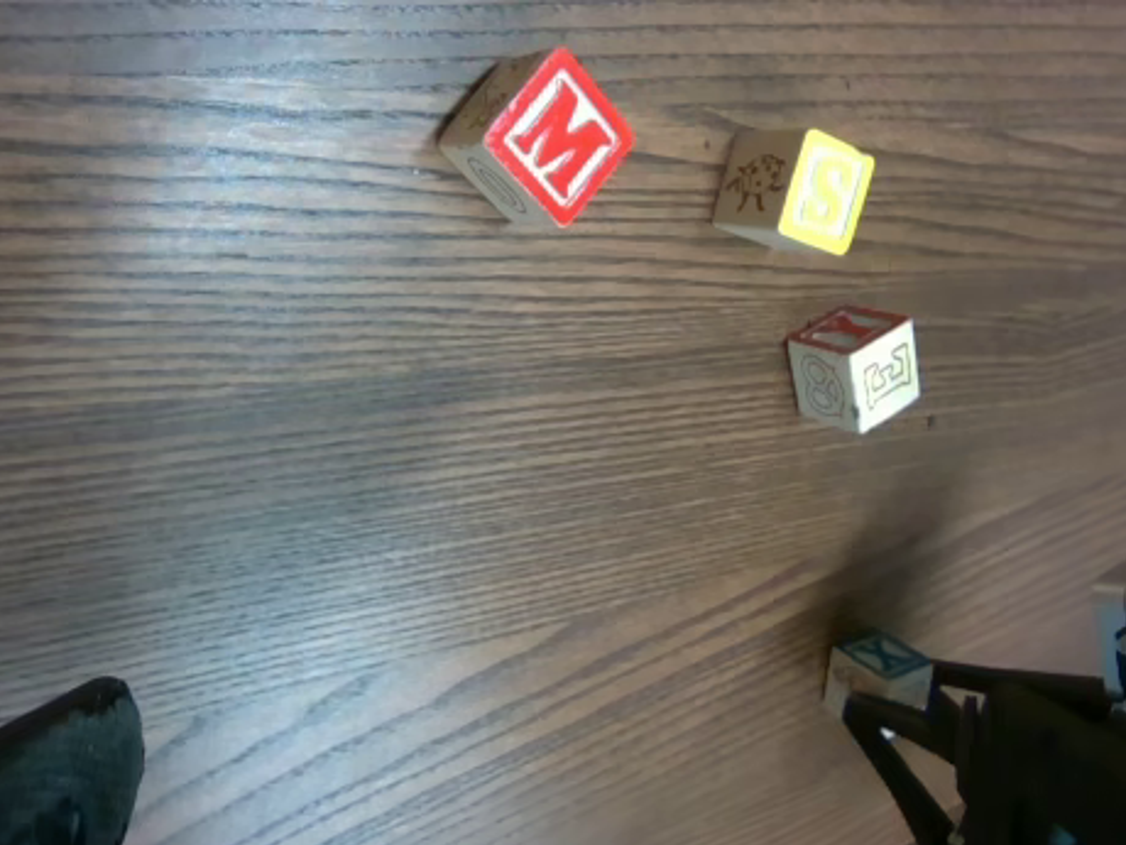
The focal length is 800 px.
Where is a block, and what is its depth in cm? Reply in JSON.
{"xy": [796, 175], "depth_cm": 22.2}
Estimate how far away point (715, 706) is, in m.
0.320
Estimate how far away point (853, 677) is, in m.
0.333
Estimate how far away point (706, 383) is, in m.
0.268
